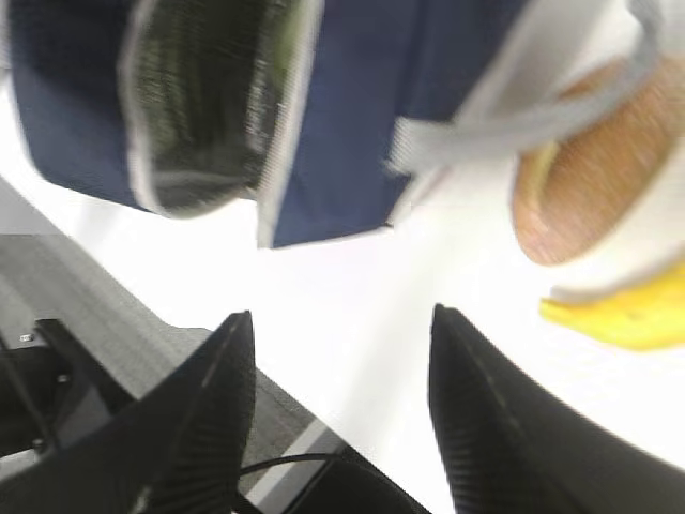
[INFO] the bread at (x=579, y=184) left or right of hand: right
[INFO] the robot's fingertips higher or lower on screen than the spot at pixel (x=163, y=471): higher
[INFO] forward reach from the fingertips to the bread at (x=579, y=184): 5.2 in
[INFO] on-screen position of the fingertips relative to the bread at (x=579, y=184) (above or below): below
